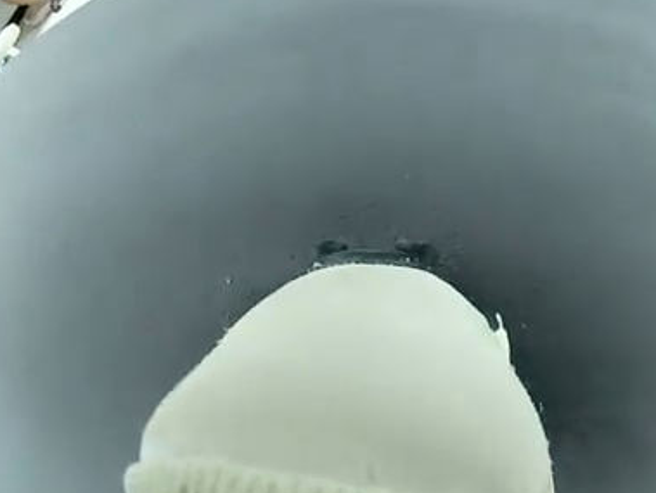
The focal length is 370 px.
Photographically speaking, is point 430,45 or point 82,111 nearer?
point 430,45

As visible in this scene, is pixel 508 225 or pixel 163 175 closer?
pixel 508 225

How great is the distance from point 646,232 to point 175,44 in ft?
0.92

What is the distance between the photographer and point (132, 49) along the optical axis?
20.2 centimetres

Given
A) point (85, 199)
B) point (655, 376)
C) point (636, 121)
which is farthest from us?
point (85, 199)

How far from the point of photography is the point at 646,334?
114mm

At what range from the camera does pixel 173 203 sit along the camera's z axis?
0.17 metres

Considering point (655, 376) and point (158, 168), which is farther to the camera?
point (158, 168)

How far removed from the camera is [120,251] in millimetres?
166

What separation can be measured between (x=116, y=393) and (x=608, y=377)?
232 millimetres

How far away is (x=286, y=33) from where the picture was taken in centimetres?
17.7

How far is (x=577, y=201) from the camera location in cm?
13.3

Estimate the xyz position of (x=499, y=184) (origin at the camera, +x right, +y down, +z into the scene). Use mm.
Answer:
(70, -29, 140)

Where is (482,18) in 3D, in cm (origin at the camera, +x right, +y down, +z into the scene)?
(7.8, -13.2, 16.1)

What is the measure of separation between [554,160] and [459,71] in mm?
61

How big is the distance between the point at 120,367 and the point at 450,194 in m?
0.17

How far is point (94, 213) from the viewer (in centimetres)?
17.6

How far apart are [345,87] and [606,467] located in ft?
0.70

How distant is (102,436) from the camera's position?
150mm

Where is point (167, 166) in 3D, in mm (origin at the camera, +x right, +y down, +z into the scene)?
(-81, -43, 170)

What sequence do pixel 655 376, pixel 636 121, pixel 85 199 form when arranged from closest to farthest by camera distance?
pixel 655 376 → pixel 636 121 → pixel 85 199

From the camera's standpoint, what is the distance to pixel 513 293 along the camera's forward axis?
0.13m

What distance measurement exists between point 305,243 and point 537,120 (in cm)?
12.0
